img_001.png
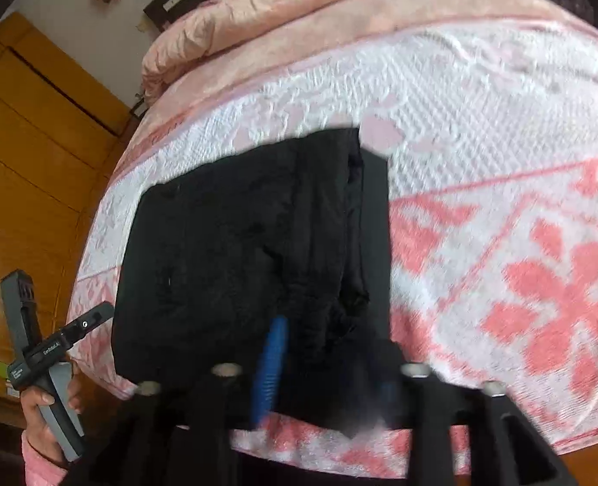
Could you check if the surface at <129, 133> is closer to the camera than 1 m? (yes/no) No
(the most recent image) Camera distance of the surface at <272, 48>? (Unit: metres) 0.578 m
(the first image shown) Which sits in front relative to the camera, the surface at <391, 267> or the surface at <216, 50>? The surface at <391, 267>
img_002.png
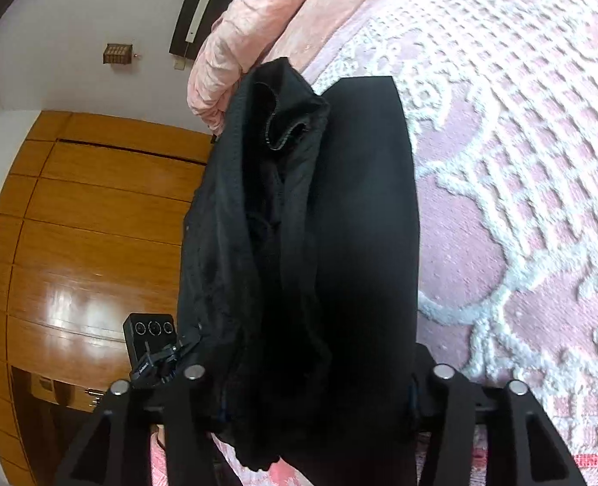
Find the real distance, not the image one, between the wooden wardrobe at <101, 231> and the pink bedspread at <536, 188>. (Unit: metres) 2.342 m
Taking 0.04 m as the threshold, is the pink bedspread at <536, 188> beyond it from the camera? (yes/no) Yes
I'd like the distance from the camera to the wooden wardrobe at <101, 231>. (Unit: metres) 1.704 m
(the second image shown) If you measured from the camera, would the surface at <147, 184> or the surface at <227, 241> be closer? The surface at <227, 241>
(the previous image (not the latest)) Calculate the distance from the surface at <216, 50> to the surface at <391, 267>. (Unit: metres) 1.072 m
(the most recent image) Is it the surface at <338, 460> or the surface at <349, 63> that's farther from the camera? The surface at <349, 63>
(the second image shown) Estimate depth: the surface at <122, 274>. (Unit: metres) 1.726 m
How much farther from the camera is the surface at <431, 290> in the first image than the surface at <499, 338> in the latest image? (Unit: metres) 0.107 m
